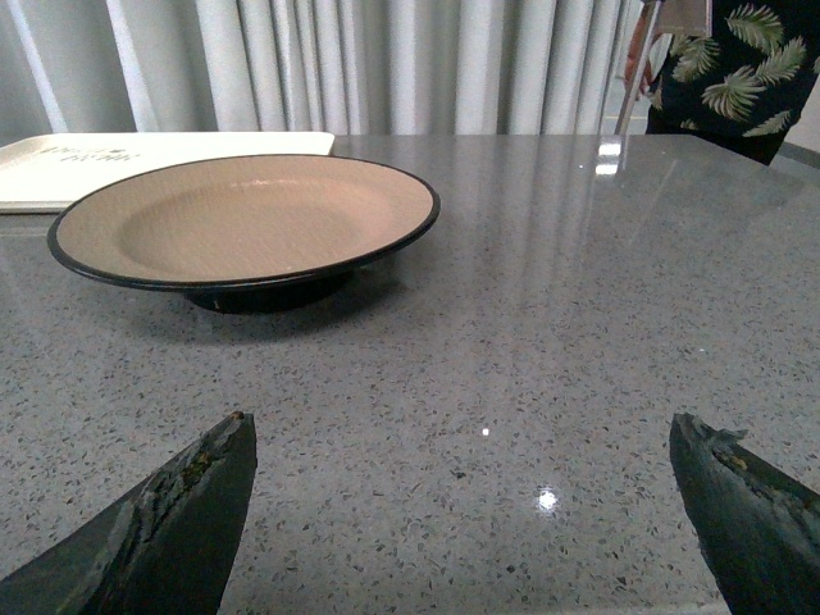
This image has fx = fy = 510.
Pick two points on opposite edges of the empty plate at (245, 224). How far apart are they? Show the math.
Physical size ≈ 20.4 cm
Opposite edges: (48, 234), (424, 234)
Size in pixels = 424 − 48 = 376 px
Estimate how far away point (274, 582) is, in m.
0.154
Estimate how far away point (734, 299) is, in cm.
31.1
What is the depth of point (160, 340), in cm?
27.0
